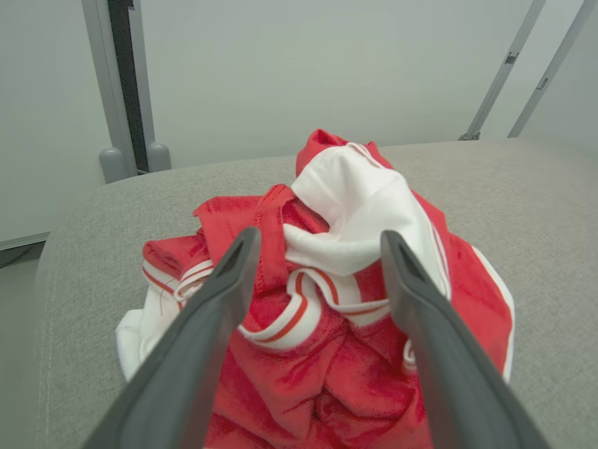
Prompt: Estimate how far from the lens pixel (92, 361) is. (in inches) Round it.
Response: 8 in

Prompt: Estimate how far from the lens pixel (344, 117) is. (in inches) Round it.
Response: 30 in

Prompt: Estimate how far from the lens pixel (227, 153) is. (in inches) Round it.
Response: 27 in

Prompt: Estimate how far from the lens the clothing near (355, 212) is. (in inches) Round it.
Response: 6 in

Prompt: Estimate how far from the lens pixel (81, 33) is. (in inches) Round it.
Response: 18 in

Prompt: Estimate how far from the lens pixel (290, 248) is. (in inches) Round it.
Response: 6 in

